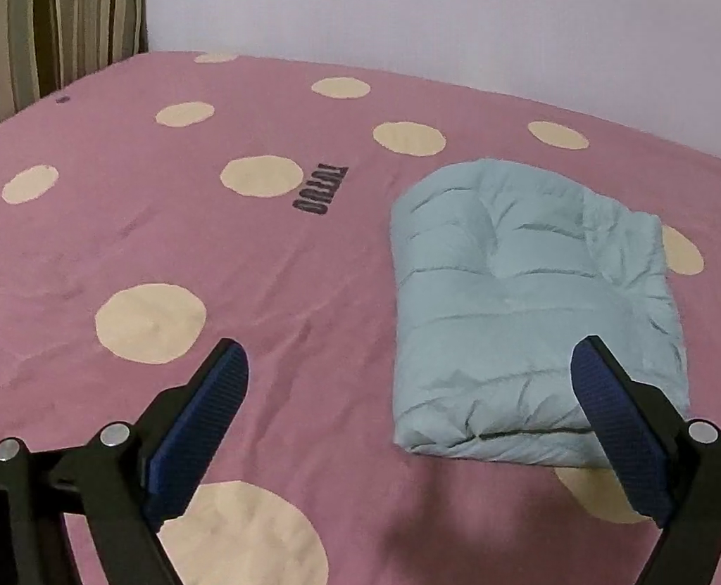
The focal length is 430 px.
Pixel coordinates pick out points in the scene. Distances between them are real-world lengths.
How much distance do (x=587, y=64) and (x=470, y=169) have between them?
580 millimetres

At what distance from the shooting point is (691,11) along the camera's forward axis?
0.545m

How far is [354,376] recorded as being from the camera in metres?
0.324

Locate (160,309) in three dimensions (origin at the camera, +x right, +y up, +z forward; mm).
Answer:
(-179, -20, 360)

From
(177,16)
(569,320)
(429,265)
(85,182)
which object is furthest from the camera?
(177,16)

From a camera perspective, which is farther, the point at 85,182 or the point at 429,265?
the point at 85,182

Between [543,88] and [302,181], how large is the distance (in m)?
0.594

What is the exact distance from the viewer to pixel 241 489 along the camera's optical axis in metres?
0.252

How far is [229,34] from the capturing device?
929 mm

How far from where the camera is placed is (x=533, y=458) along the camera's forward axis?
265 millimetres

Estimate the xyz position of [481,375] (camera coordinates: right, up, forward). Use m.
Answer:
(0.072, -0.052, 0.255)

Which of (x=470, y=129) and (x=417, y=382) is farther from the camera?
(x=470, y=129)

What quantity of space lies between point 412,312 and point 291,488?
0.491 ft

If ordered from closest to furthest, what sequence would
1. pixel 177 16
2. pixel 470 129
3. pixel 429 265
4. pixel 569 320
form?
1. pixel 569 320
2. pixel 429 265
3. pixel 470 129
4. pixel 177 16

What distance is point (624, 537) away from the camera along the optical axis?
0.719 ft

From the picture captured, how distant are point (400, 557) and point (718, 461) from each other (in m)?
0.213

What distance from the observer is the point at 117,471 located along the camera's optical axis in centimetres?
6.9

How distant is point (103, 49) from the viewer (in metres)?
0.882

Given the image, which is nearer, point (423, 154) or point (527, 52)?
point (423, 154)

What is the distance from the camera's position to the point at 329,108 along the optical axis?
2.250ft

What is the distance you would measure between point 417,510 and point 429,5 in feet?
2.925

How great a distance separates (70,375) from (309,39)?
88.1 cm

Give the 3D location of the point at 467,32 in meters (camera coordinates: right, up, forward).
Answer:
(0.212, 0.533, 0.759)
